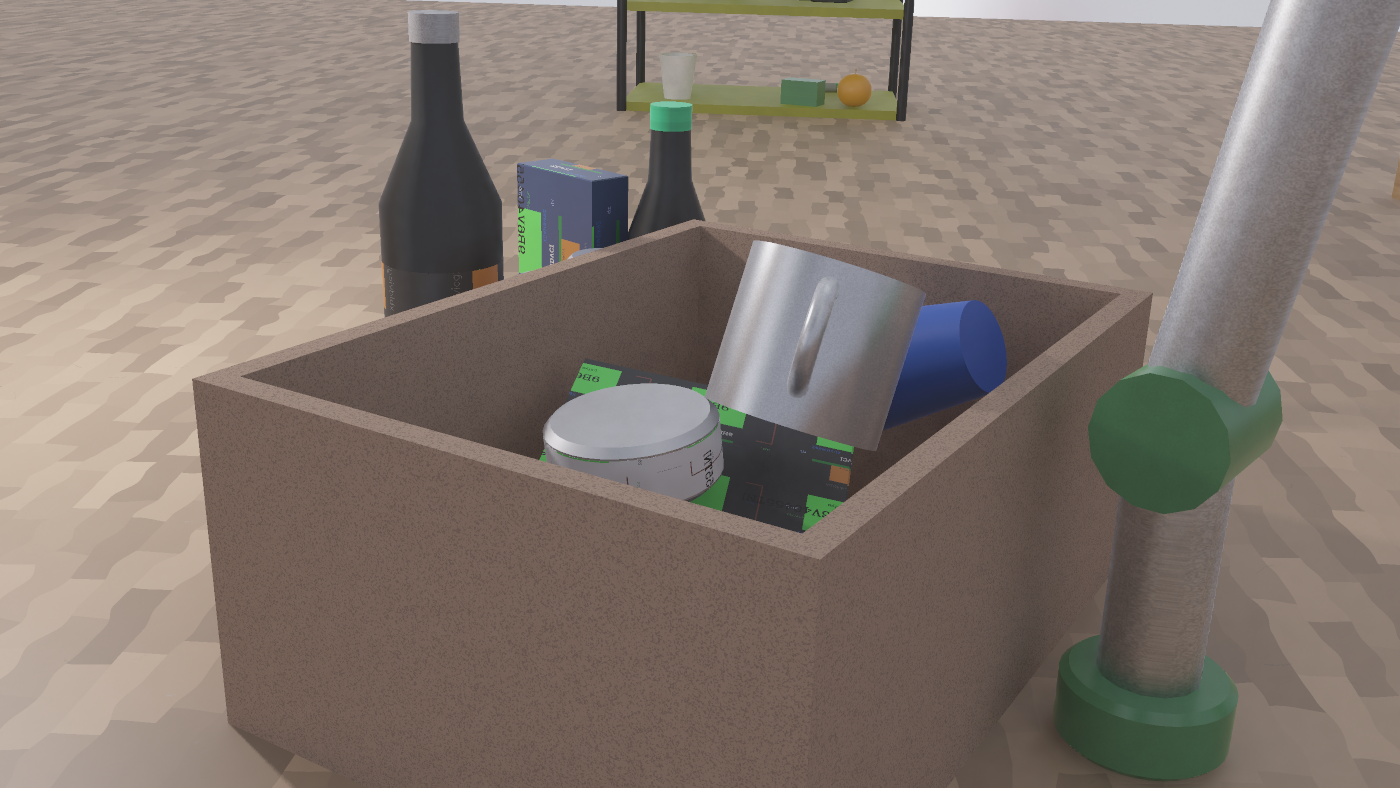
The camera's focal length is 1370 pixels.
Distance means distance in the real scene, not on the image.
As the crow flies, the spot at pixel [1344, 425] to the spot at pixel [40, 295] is 1157 mm.
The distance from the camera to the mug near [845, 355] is 637 mm.
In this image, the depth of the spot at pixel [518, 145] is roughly 2176 mm.
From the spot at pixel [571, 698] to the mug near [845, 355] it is 214 mm.
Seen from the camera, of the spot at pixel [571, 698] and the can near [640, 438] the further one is the can near [640, 438].
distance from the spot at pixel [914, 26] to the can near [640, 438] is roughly 4250 mm
